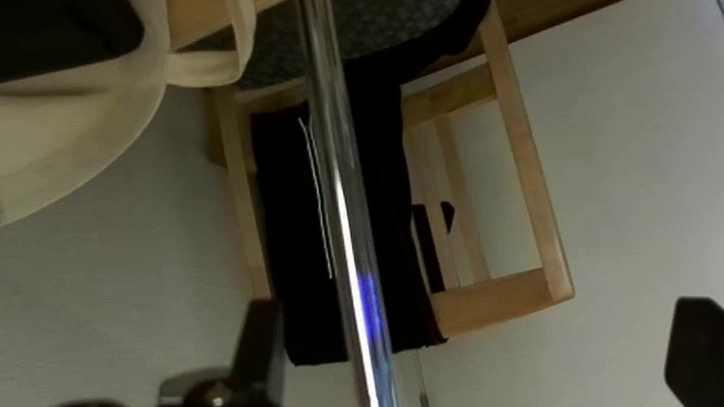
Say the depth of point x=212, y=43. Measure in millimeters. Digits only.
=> 480
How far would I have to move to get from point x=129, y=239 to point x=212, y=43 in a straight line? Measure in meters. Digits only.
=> 0.604
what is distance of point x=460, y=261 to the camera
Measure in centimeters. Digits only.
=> 109.1
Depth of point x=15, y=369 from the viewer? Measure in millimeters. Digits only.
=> 781
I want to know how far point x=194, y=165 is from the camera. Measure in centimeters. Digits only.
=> 121.4
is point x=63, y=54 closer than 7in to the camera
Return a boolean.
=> false
